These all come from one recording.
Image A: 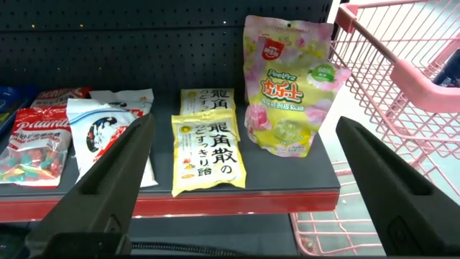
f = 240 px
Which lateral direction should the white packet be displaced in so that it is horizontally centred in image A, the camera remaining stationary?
right
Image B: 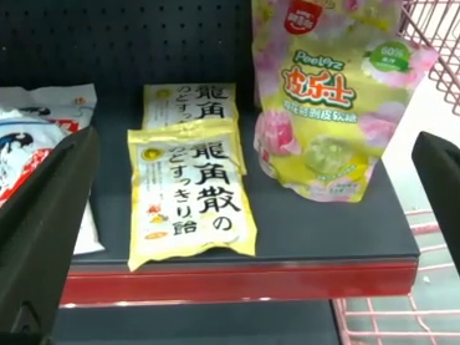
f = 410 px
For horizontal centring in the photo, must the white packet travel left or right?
right
